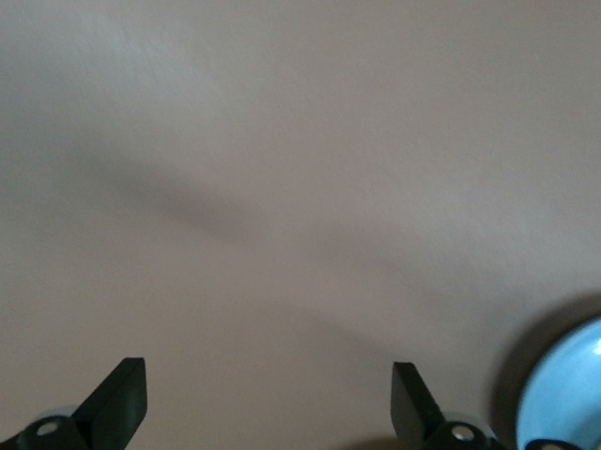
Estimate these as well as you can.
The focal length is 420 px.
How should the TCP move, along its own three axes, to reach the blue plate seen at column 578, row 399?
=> right: 242 mm, down: 97 mm and forward: 168 mm
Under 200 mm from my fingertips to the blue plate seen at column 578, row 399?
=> no
